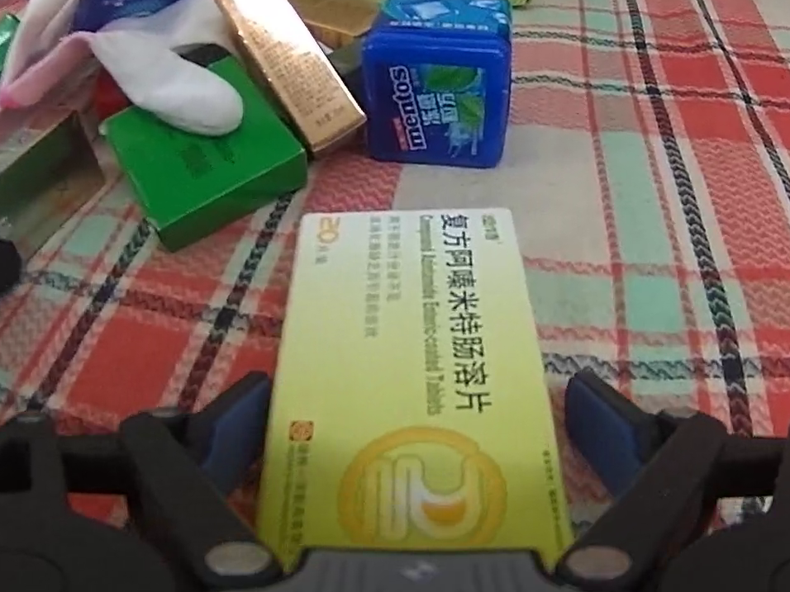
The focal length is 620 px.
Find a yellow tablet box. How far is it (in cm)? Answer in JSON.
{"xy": [408, 423], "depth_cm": 12.3}
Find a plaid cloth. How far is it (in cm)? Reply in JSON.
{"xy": [771, 218], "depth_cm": 21.0}
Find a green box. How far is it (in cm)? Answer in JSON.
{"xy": [192, 185], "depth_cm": 20.6}
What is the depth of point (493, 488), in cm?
11.1
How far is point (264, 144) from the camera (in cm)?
21.7
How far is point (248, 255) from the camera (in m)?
0.208
